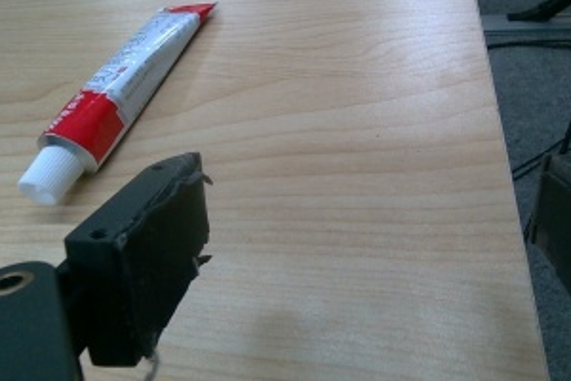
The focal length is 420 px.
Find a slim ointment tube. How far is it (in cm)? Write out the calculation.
Position in the image: (86, 130)
Endpoints: (91, 78), (137, 115)
Apparent size = √((137 - 91)² + (115 - 78)²) = 59 px
Physical size ≈ 2.3 cm
Depth = focal length × physical size / apparent size = 420 × 2.3 / 59 = 16.4 cm
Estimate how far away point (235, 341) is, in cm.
11.2
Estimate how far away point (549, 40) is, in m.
1.118
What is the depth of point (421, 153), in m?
0.147
